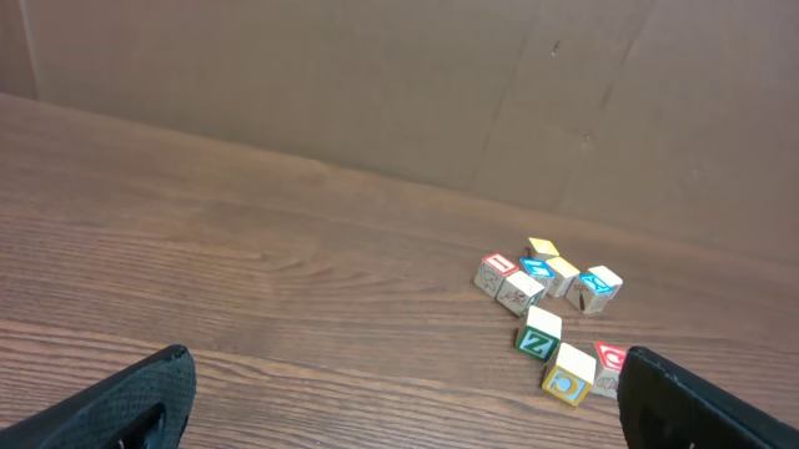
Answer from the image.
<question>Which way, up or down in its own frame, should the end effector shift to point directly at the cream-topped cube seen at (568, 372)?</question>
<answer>It's down.</answer>
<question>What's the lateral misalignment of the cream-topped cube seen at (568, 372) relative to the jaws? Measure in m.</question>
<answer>Probably 0.129 meters to the right.</answer>
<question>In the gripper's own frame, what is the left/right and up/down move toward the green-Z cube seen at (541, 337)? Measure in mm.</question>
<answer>Shift 120 millimeters to the right and 165 millimeters down.</answer>
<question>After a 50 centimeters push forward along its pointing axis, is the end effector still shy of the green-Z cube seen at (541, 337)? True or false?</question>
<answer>false</answer>
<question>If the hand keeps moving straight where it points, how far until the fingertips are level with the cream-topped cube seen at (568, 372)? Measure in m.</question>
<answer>Estimated 0.159 meters.</answer>
